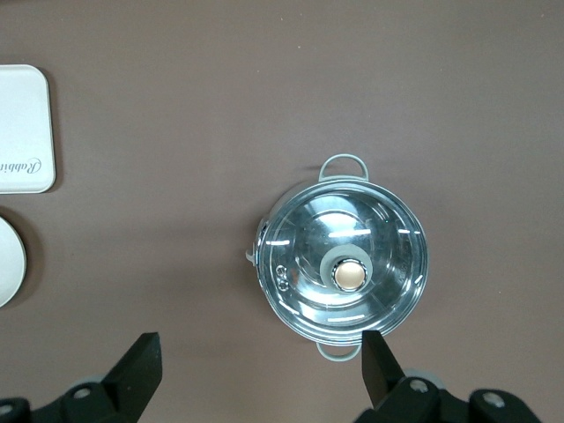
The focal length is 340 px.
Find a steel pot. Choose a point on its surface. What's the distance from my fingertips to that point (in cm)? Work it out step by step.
Where the fingertips would meet: at (261, 337), depth ≈ 16.4 cm
Steel pot: at (337, 255), depth ≈ 44.9 cm
Forward = object depth − fingertip depth = 44.9 − 16.4 = 28.5 cm
Right of the fingertips ≈ 8.1 cm
Down from the fingertips ≈ -0.4 cm
Distance = √(forward² + right² + down²) = √(28.5² + 8.1² + (-0.4)²) = 29.6 cm
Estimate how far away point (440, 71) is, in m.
0.577
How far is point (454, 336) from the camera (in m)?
0.622
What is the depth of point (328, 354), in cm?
62.3
